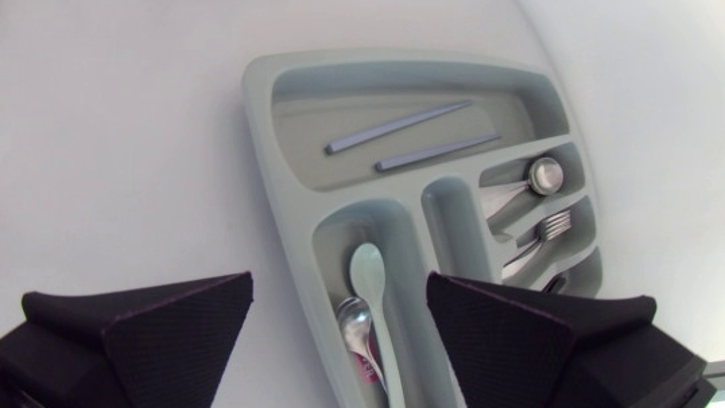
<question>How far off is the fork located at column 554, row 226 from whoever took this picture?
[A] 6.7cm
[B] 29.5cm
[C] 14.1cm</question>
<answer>[B] 29.5cm</answer>
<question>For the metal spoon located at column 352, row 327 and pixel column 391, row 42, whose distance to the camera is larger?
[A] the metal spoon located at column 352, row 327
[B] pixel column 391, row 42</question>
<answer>[B] pixel column 391, row 42</answer>
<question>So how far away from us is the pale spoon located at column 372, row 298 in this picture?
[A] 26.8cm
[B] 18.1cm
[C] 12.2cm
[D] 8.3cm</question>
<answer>[B] 18.1cm</answer>
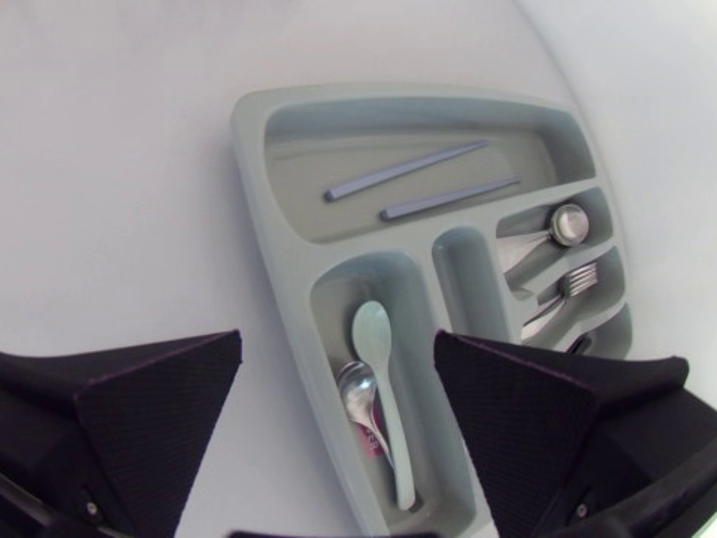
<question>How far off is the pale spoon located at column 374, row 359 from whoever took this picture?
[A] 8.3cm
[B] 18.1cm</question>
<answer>[B] 18.1cm</answer>
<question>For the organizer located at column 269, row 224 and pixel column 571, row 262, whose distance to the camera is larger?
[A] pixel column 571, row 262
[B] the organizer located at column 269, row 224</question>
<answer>[A] pixel column 571, row 262</answer>
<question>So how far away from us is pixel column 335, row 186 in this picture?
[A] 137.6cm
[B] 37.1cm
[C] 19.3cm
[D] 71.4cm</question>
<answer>[C] 19.3cm</answer>
